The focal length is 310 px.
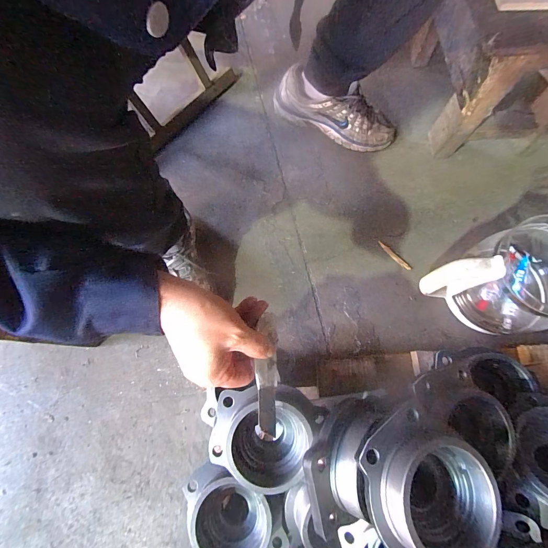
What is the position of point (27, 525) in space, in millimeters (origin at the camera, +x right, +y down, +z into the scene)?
(-389, 399, 485)

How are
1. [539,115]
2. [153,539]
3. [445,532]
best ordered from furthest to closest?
[539,115] → [153,539] → [445,532]

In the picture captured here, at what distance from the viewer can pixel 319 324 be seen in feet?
1.849

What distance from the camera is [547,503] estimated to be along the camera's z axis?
285mm

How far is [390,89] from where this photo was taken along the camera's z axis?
766 millimetres

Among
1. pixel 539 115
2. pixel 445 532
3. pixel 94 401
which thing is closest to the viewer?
pixel 445 532

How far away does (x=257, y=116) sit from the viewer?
72.5 cm

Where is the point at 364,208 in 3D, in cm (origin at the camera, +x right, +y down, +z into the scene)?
(19.0, -13.7, 64.1)

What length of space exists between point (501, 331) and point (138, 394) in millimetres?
619

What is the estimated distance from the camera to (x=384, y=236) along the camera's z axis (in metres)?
0.618

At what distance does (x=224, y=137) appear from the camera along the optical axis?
710mm

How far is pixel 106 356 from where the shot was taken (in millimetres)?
564

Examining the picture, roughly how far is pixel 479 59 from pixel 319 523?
657 mm

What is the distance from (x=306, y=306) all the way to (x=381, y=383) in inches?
7.81

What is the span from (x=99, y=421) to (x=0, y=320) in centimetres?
42.1

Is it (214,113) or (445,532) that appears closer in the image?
(445,532)

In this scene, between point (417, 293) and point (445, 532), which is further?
point (417, 293)

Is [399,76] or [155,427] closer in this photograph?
[155,427]

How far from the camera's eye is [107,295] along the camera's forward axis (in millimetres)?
233

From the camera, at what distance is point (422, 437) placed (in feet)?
0.808

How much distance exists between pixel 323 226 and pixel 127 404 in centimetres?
49.2

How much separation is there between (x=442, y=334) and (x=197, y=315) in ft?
1.605

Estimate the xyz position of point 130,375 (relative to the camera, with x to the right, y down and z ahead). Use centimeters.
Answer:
(-25.6, 18.1, 54.8)
